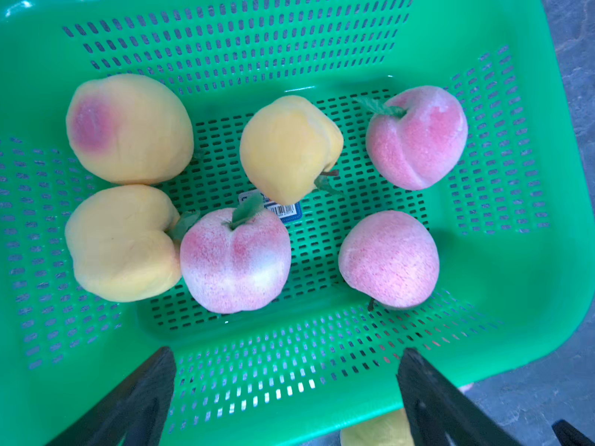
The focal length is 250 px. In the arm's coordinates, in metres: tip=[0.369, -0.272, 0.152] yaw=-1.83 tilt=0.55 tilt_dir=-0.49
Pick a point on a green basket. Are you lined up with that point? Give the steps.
Green basket: at (286, 372)
Going straight down, the gripper lands at: (266, 307)
Gap right in the picture ≈ 0.014 m
Gap up in the picture ≈ -0.040 m
Picture right, in the arm's axes = (cos(yaw), sin(yaw)) = (cos(-1.83), sin(-1.83)) = (-0.256, -0.967)
Picture up, in the arm's axes = (-sin(yaw), cos(yaw)) = (0.967, -0.256)
Move = gap right × picture right + gap up × picture up = 0.014 × (-0.256, -0.967) + (-0.040) × (0.967, -0.256) = (-0.042, -0.003) m
Goal = tip + move = (0.369, -0.272) + (-0.042, -0.003) = (0.327, -0.275) m
Length of the move = √((-0.042)² + (-0.003)²) = 0.042 m
Lined up (within 0.02 m)? 0.042 ≥ 0.02, so no
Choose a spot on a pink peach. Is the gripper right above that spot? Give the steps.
Pink peach: at (234, 262)
Going straight down, the gripper lands at: (266, 307)
Gap right in the picture ≈ -0.022 m
Gap up in the picture ≈ 0.030 m
Picture right, in the arm's axes = (cos(yaw), sin(yaw)) = (cos(-1.83), sin(-1.83)) = (-0.256, -0.967)
Picture up, in the arm's axes = (-sin(yaw), cos(yaw)) = (0.967, -0.256)
Move = gap right × picture right + gap up × picture up = -0.022 × (-0.256, -0.967) + 0.030 × (0.967, -0.256) = (0.035, 0.014) m
Goal = tip + move = (0.369, -0.272) + (0.035, 0.014) = (0.404, -0.258) m
Length of the move = √(0.035² + 0.014²) = 0.038 m
Lined up (within 0.02 m)? 0.038 ≥ 0.02, so no
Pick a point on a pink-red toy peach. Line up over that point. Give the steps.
Pink-red toy peach: at (387, 251)
Going straight down, the gripper lands at: (266, 307)
Gap right in the picture ≈ 0.083 m
Gap up in the picture ≈ 0.035 m
Picture right, in the arm's axes = (cos(yaw), sin(yaw)) = (cos(-1.83), sin(-1.83)) = (-0.256, -0.967)
Picture up, in the arm's axes = (-sin(yaw), cos(yaw)) = (0.967, -0.256)
Move = gap right × picture right + gap up × picture up = 0.083 × (-0.256, -0.967) + 0.035 × (0.967, -0.256) = (0.013, -0.089) m
Goal = tip + move = (0.369, -0.272) + (0.013, -0.089) = (0.382, -0.361) m
Length of the move = √(0.013² + (-0.089)²) = 0.090 m
Lined up to begin with (within 0.02 m)? 0.090 ≥ 0.02, so no
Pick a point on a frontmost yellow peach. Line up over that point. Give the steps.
Frontmost yellow peach: at (290, 143)
Going straight down, the gripper lands at: (266, 307)
Gap right in the picture ≈ 0.015 m
Gap up in the picture ≈ 0.103 m
Picture right, in the arm's axes = (cos(yaw), sin(yaw)) = (cos(-1.83), sin(-1.83)) = (-0.256, -0.967)
Picture up, in the arm's axes = (-sin(yaw), cos(yaw)) = (0.967, -0.256)
Move = gap right × picture right + gap up × picture up = 0.015 × (-0.256, -0.967) + 0.103 × (0.967, -0.256) = (0.096, -0.041) m
Goal = tip + move = (0.369, -0.272) + (0.096, -0.041) = (0.465, -0.313) m
Length of the move = √(0.096² + (-0.041)²) = 0.104 m
Lined up to begin with (within 0.02 m)? 0.104 ≥ 0.02, so no
